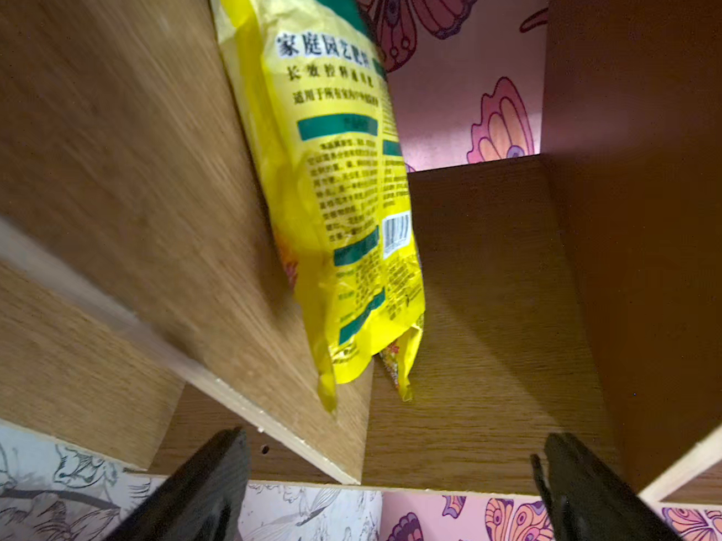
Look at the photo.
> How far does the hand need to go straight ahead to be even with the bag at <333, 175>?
about 54mm
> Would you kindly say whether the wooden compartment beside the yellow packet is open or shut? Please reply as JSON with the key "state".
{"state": "open"}
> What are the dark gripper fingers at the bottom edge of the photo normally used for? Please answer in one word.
Grasping
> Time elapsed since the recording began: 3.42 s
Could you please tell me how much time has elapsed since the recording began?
3.42 s
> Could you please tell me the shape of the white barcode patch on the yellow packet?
Roughly rectangular
